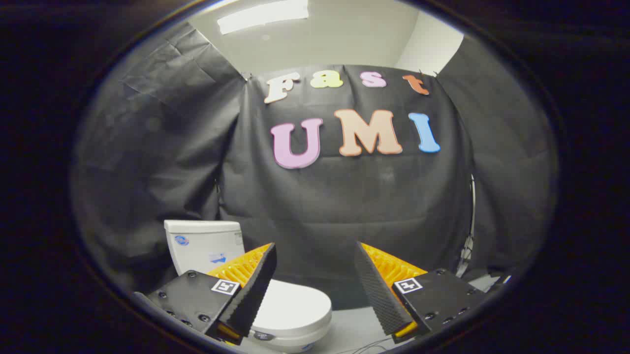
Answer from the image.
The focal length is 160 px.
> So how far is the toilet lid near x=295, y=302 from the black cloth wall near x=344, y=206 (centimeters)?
52.0 cm
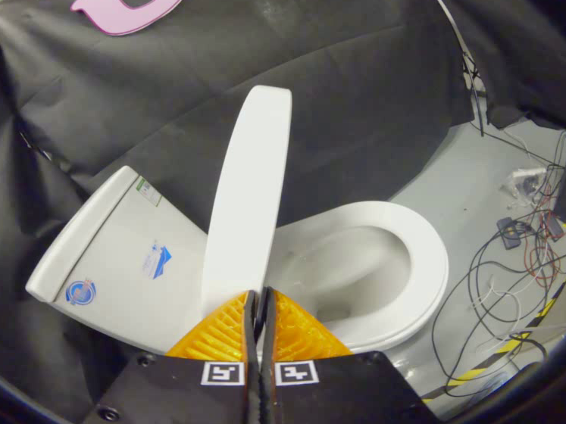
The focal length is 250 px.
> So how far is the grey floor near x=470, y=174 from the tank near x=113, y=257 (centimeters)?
115.7 cm
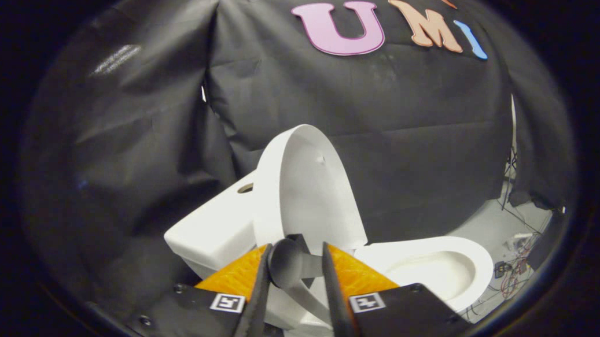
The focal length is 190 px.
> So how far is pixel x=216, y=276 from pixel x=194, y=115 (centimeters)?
47.4 cm
